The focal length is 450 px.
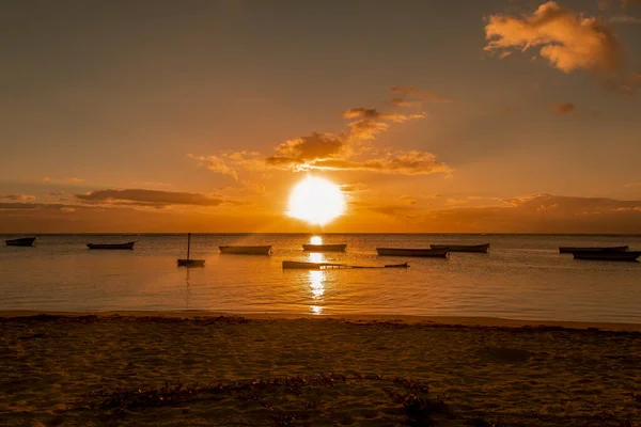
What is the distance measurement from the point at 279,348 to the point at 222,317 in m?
6.14

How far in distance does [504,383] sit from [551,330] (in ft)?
25.0

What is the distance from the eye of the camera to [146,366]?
10.5 meters

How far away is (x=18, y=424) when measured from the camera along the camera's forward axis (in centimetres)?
706

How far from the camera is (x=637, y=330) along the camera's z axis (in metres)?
16.8

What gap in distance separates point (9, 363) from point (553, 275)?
4671cm

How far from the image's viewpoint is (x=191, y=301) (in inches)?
1027

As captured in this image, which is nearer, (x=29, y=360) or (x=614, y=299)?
(x=29, y=360)

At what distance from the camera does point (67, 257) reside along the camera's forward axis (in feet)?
235

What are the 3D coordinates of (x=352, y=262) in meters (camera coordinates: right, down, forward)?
(4.88, 7.53, 69.44)

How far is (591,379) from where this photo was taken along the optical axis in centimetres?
980

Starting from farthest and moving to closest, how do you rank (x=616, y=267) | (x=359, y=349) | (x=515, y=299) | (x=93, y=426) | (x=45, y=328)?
1. (x=616, y=267)
2. (x=515, y=299)
3. (x=45, y=328)
4. (x=359, y=349)
5. (x=93, y=426)

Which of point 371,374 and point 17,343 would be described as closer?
point 371,374

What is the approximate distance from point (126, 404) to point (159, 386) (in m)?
1.06

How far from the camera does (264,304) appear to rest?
2488 cm

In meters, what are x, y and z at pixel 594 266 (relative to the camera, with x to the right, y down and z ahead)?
(35.88, 6.93, 58.69)

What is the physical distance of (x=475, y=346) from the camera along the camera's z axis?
13.0m

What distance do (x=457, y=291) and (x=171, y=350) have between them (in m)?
24.5

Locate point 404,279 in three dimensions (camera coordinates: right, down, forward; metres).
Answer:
(7.85, 6.15, 41.97)

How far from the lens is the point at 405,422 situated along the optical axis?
7293mm

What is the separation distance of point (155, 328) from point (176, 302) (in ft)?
34.6

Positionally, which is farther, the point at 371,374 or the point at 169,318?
the point at 169,318

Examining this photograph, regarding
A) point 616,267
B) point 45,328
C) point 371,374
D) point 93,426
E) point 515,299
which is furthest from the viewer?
point 616,267
